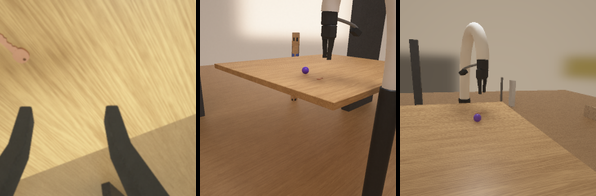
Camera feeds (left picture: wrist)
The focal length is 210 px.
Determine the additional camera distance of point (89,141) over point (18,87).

9.2 cm.

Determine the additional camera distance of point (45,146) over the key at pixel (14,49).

13.3 cm.

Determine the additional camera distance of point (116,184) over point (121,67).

166.7 cm.

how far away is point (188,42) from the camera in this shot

25.5 cm.

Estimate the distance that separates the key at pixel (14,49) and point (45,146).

19.1 cm.

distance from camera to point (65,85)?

27.7 cm.

